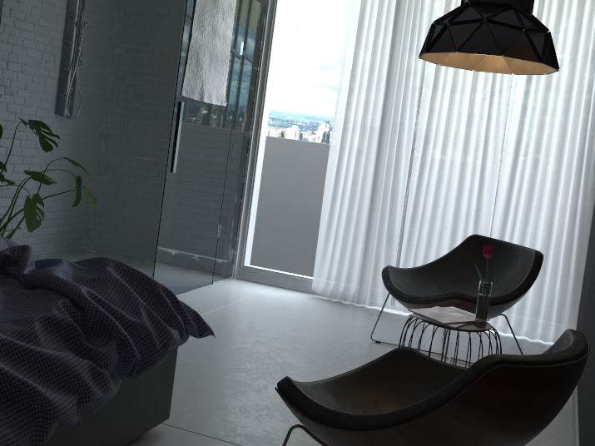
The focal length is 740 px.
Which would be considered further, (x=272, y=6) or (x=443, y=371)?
(x=272, y=6)

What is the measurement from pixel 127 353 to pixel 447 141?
10.9 feet

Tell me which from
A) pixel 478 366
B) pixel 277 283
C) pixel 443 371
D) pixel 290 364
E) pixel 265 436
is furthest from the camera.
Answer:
pixel 277 283

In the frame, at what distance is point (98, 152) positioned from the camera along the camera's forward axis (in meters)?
4.70

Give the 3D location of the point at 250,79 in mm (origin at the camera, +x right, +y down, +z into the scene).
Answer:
(-353, -1071, 5435)

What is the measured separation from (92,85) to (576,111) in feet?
10.3

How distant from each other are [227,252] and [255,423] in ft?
8.82

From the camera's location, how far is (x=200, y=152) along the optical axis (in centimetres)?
490

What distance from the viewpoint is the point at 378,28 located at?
5.12 metres

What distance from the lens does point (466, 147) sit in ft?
16.3

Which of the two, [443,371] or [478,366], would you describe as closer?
[478,366]

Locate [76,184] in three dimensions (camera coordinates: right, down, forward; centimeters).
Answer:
(-131, -23, 440)

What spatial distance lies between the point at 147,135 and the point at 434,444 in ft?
10.5

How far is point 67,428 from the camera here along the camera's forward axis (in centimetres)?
224

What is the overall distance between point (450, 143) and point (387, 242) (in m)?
0.82

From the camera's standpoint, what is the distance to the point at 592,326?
311 cm

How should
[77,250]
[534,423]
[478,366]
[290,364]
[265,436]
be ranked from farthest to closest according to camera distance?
[77,250], [290,364], [265,436], [534,423], [478,366]

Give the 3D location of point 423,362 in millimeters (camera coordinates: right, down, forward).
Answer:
(436, 481, 2567)

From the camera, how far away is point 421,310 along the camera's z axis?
3302mm

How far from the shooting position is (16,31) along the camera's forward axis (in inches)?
192

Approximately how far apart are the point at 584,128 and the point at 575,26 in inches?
26.5

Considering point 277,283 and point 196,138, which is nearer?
point 196,138

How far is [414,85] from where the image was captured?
508 centimetres
